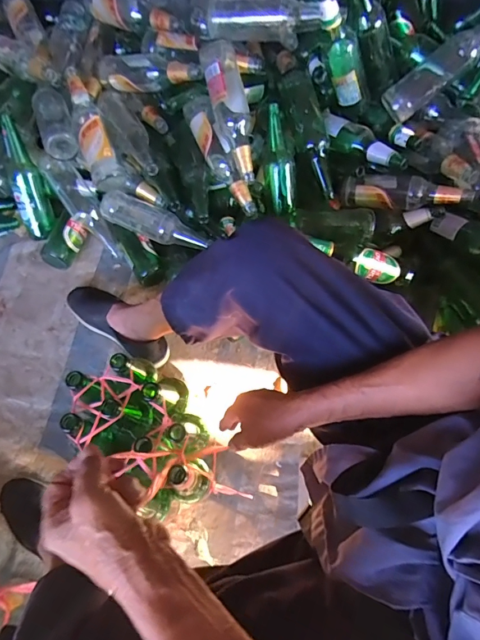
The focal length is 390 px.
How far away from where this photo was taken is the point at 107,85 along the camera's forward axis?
86.4 cm

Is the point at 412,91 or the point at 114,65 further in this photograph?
the point at 114,65

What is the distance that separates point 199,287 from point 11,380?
50.9 centimetres

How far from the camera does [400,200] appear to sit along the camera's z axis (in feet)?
2.671

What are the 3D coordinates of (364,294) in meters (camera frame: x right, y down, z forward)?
(0.148, -0.030, 0.464)

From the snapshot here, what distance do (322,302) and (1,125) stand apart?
793 mm

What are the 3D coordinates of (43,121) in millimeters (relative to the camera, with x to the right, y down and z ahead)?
(-432, -436, 859)

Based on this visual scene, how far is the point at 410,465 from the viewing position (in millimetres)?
364

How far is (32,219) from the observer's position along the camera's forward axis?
0.875 meters

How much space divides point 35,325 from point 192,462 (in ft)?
1.624

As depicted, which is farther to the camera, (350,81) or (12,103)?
(12,103)

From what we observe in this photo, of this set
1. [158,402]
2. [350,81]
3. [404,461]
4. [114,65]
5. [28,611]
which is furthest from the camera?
[114,65]

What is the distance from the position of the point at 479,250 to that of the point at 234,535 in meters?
0.697

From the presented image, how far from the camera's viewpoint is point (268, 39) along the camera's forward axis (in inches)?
29.85

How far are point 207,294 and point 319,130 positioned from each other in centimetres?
48.7

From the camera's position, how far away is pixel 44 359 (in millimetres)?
828

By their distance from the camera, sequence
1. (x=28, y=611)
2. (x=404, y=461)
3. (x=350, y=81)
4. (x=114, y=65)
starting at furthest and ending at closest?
(x=114, y=65) → (x=350, y=81) → (x=28, y=611) → (x=404, y=461)

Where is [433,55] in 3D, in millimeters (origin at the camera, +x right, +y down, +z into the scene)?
(374, -512, 757)

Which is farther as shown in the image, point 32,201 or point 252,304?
point 32,201

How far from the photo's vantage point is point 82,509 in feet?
0.990

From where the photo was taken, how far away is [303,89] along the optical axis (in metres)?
0.792

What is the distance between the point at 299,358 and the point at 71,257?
63.9 centimetres

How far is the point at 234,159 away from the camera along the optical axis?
77.5 cm
